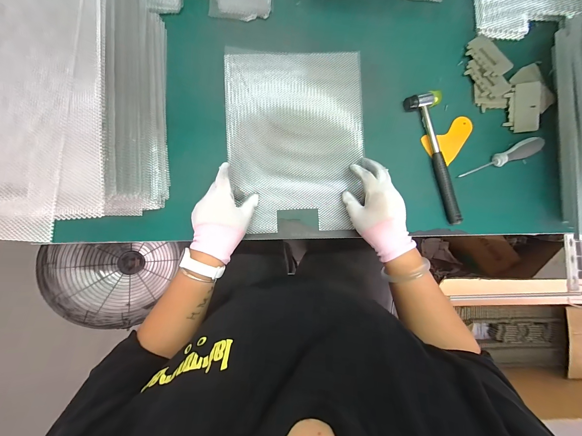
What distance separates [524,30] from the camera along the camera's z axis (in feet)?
1.53

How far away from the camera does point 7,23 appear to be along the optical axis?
1.048ft

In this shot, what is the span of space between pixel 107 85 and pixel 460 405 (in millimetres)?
517

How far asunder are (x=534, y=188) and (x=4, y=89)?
0.82m

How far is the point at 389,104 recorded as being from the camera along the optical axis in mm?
499

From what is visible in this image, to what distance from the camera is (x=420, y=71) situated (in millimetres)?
484

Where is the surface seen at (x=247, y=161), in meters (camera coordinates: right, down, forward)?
(-0.077, -0.101, 0.460)

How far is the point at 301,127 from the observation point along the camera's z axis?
47.8cm

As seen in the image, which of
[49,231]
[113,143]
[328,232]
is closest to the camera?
[49,231]

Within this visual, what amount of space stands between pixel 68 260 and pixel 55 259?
0.096 ft

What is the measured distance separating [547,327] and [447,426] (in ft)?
3.44

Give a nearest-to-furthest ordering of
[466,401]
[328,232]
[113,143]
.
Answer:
[466,401] < [113,143] < [328,232]

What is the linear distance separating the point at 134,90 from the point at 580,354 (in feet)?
4.51

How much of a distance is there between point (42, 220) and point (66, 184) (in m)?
0.05

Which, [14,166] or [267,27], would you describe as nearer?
[14,166]

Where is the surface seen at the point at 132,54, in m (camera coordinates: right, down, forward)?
(-0.238, -0.247, 0.386)

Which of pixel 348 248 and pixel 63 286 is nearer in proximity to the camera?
pixel 348 248

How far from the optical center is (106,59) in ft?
1.08

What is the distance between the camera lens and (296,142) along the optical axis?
0.48 m

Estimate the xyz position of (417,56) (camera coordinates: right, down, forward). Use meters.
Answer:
(0.241, -0.308, 0.484)

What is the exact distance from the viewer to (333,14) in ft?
1.61

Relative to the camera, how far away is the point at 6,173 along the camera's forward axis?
30.4cm

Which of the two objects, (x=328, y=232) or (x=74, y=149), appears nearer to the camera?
(x=74, y=149)
